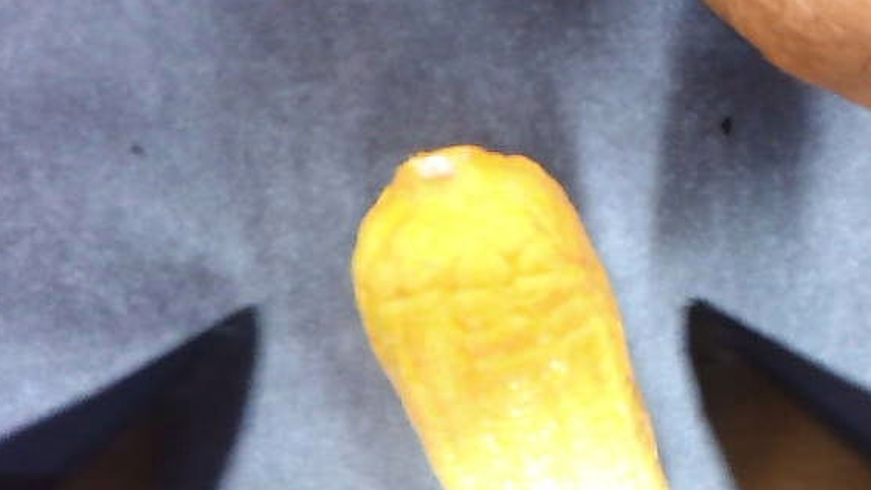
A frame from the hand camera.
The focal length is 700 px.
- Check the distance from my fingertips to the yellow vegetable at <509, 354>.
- Approximately 2.5 cm.
